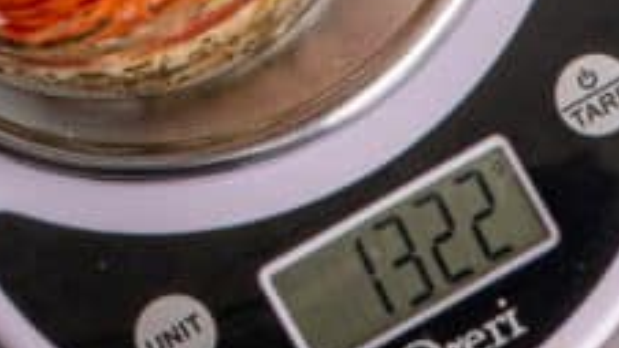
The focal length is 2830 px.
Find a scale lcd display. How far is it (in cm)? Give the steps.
Pixel: (409, 256)
Edge pixels: (286, 327), (532, 184)
Size in pixels = √((532 − 286)² + (327 − 184)²) = 285 px
True size ≈ 4.9 cm
Depth = focal length × true size / size in pixels = 2830 × 4.9 / 285 = 48.7 cm
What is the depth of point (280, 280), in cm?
48.6
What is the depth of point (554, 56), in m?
0.485
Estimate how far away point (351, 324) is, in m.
0.487
